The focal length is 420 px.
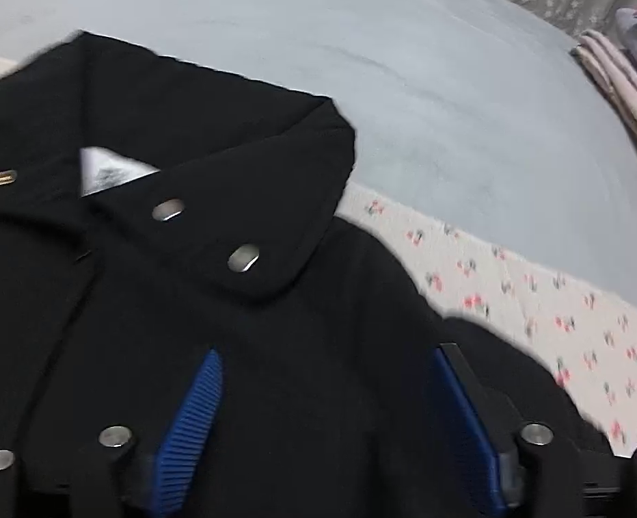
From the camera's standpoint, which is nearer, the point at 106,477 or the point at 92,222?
the point at 106,477

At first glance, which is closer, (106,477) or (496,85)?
(106,477)

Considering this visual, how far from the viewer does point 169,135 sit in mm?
244

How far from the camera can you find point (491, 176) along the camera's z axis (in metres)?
0.323

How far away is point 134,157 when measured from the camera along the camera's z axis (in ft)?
0.750

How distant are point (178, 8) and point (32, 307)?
0.340 meters

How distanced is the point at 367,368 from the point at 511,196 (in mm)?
214

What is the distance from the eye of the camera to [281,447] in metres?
0.152

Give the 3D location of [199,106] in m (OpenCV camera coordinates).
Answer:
(-0.081, -0.103, 0.265)

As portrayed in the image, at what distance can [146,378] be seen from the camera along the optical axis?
6.07 inches

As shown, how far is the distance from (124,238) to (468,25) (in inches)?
23.45

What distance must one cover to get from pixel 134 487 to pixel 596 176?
0.497 metres

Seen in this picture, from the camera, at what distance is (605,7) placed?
4.302ft

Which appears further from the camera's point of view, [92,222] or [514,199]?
[514,199]

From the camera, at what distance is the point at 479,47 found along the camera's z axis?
19.71 inches

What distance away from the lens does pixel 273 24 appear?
0.377 meters

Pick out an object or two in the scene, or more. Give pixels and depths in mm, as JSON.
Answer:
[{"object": "coat", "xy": [50, 345], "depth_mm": 148}]

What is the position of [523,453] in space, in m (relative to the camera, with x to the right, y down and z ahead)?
(0.040, 0.038, 0.069)
